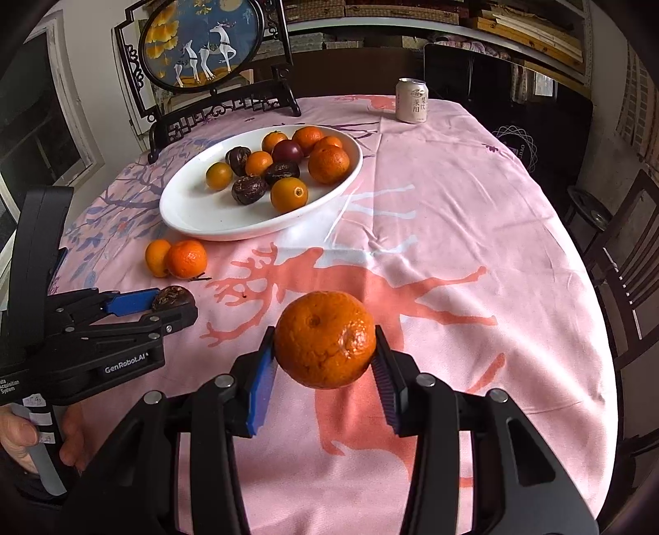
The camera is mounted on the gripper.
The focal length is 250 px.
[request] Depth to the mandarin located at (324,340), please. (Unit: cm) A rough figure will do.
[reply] 10 cm.
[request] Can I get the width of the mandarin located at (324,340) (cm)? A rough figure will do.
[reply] 4 cm.
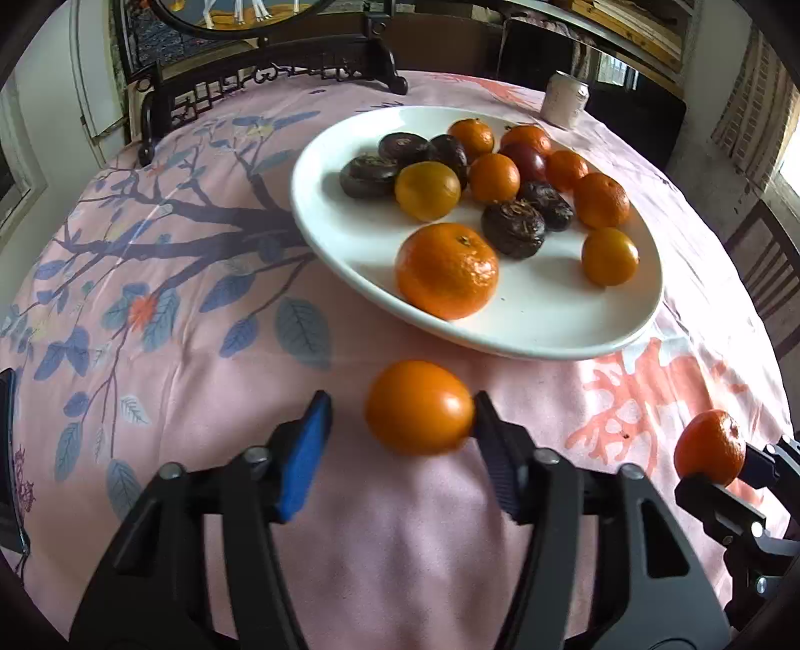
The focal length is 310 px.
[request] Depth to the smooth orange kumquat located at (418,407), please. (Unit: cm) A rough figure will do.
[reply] 10 cm.
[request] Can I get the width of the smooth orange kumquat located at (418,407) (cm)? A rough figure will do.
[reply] 4 cm.
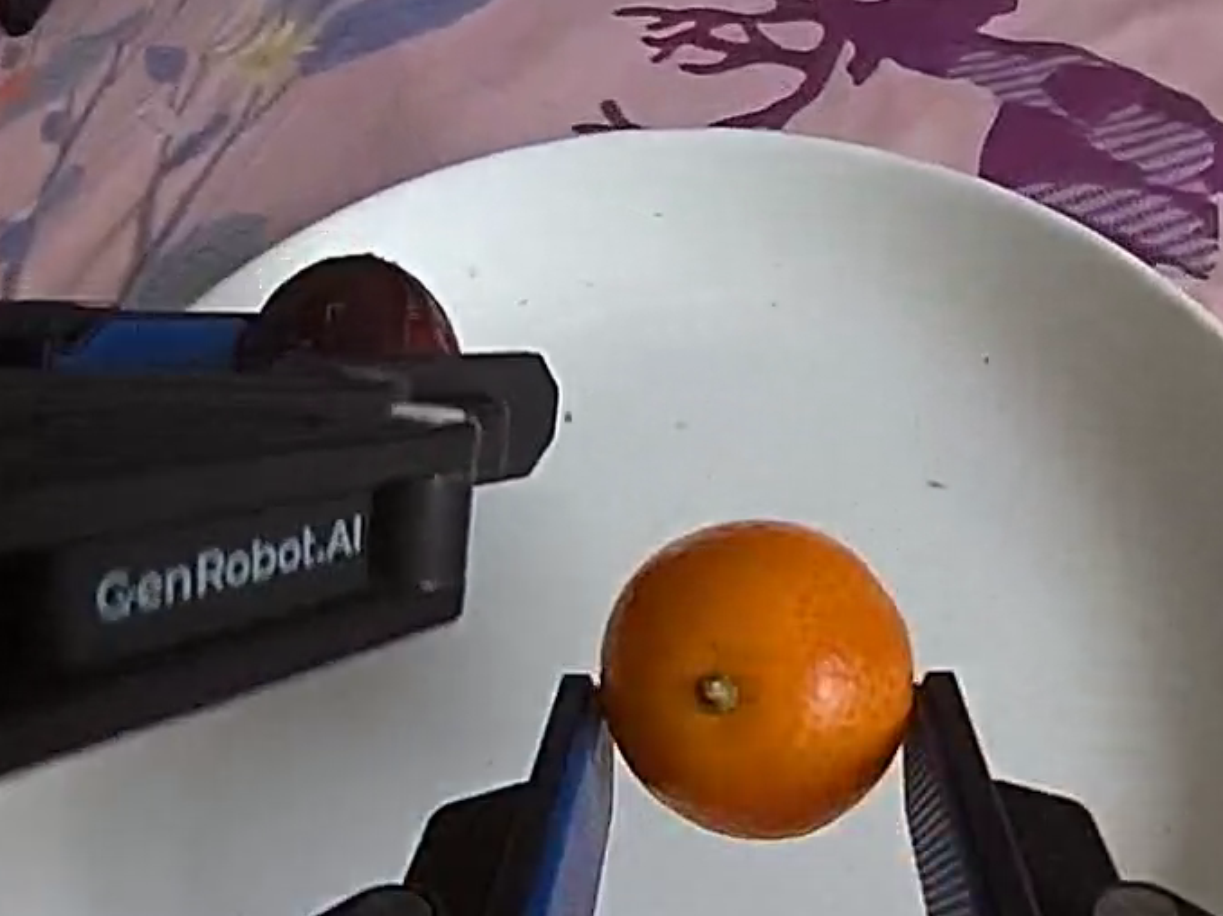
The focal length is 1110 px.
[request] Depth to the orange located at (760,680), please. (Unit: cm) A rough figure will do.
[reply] 10 cm.
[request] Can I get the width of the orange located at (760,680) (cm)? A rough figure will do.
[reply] 3 cm.
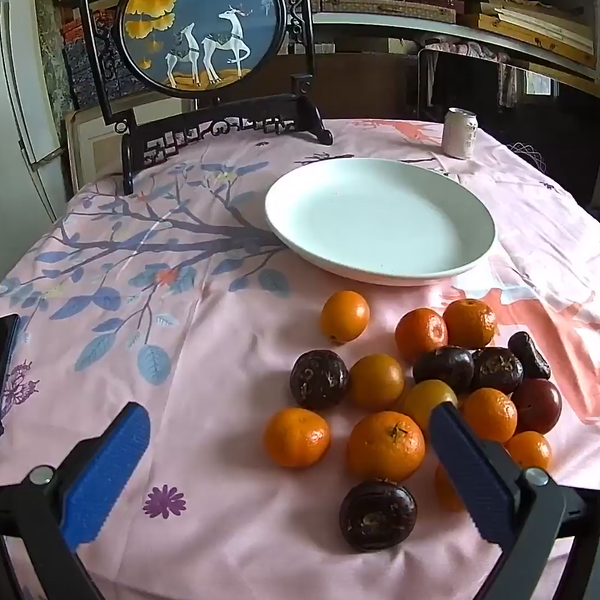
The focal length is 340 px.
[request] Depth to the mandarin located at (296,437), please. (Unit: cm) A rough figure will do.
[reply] 18 cm.
